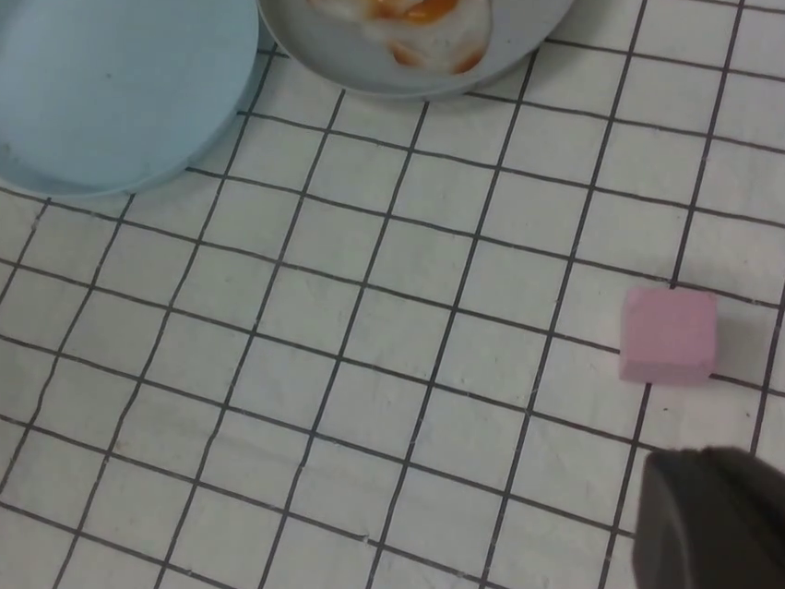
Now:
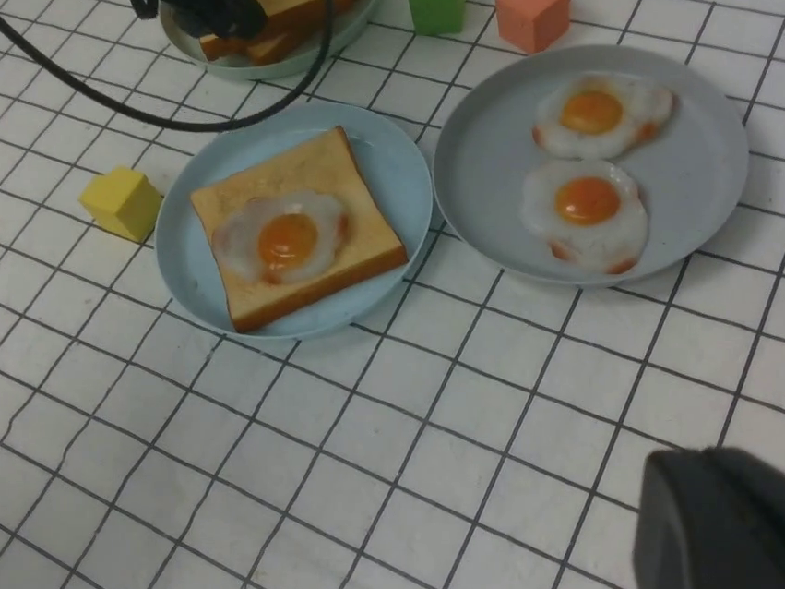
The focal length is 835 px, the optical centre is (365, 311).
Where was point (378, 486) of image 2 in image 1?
[237, 337]
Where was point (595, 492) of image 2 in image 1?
[457, 308]
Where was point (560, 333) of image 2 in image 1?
[410, 149]
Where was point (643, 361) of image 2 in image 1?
[496, 166]
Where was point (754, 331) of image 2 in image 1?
[606, 119]
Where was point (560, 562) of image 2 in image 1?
[427, 383]
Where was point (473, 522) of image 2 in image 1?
[338, 357]
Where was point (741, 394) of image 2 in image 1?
[595, 187]
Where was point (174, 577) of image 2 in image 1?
[31, 462]
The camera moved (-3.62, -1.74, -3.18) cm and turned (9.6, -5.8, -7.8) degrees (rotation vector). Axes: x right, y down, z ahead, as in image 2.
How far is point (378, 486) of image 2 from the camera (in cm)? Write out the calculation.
In image 1: (237, 337)
Lens distortion: small
Corrected for the turn = (237, 337) rotated by (-9.6, 5.8, 7.8) degrees = (309, 466)
Parallax in x = 309 - 378 = -69 px
Pixels from centre = 309 - 365 = -56 px
Depth = (focal length * move right - pixels from centre * move ahead) / parallax = (835 * (-3.62) - (-56) * (-3.18)) / (-69) = (-3022.7 - 178.08) / (-69) = -3200.78 / (-69) = 46.4 cm
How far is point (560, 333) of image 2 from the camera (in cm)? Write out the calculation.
In image 1: (410, 149)
Lens distortion: small
Corrected for the turn = (410, 149) rotated by (-9.6, 5.8, 7.8) degrees = (506, 303)
Parallax in x = 506 - 560 = -54 px
Pixels from centre = 506 - 365 = 141 px
Depth = (focal length * move right - pixels from centre * move ahead) / parallax = (835 * (-3.62) - 141 * (-3.18)) / (-54) = (-3022.7 - (-448.38)) / (-54) = -2574.32 / (-54) = 47.7 cm
